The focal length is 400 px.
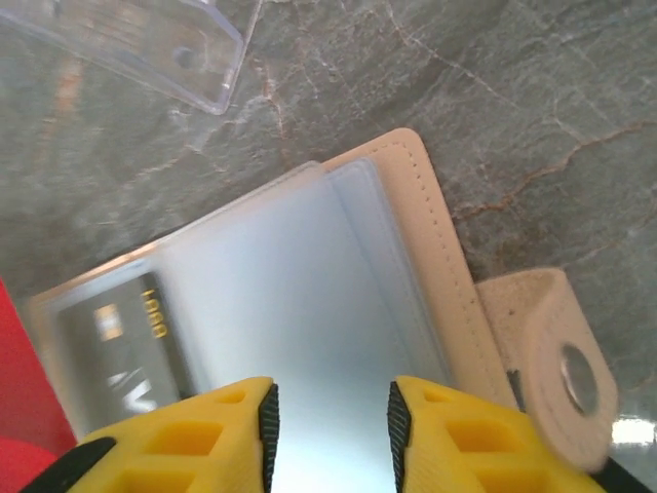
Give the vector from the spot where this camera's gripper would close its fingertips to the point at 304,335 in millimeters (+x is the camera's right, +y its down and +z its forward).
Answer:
(-8, -11, 13)

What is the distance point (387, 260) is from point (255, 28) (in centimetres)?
7.5

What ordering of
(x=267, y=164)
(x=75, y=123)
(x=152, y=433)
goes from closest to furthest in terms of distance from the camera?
1. (x=152, y=433)
2. (x=267, y=164)
3. (x=75, y=123)

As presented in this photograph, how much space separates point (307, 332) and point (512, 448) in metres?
0.055

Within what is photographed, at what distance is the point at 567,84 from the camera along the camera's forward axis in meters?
0.086

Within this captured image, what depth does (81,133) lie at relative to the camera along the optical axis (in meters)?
0.143

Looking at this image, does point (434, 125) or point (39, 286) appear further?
point (39, 286)

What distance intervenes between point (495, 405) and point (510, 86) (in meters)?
0.068

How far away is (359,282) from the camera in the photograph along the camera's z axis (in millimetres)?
101

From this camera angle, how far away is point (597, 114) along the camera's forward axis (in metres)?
0.084

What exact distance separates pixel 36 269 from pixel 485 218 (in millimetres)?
169

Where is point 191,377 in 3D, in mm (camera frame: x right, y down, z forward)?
(-43, 41, 122)

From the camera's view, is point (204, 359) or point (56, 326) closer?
point (204, 359)

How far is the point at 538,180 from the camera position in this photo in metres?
0.089

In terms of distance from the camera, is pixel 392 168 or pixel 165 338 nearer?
pixel 392 168

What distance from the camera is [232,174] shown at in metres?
0.120

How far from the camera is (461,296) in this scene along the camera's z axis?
9.6 centimetres

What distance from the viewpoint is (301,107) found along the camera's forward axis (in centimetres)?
11.0

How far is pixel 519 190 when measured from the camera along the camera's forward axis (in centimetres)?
9.1

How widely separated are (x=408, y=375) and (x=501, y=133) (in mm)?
61

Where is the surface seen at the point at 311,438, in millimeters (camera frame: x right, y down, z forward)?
(-6, 53, 109)

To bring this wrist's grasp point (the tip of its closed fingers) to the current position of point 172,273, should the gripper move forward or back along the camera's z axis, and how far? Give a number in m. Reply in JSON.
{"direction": "forward", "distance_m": 0.029}

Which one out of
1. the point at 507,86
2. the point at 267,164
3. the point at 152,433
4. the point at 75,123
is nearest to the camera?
the point at 152,433

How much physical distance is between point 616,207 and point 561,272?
0.057ft

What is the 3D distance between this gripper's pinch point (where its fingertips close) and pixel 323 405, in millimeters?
15

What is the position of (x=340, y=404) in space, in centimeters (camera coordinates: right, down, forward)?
(0.2, 4.2, 10.4)

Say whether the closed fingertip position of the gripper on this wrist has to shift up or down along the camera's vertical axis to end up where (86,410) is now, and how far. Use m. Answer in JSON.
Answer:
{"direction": "down", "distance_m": 0.024}
